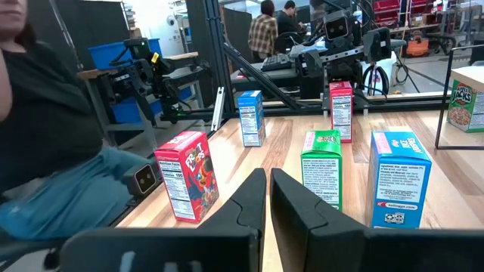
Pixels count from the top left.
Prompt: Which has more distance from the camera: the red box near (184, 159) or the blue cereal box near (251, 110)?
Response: blue cereal box

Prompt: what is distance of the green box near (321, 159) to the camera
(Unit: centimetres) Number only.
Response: 25.5

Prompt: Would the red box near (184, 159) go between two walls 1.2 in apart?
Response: no

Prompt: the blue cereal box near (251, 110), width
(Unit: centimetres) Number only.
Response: 5.4

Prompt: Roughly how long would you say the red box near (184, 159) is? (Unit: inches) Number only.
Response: 5.0

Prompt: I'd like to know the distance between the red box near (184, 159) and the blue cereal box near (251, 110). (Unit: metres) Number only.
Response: 0.258

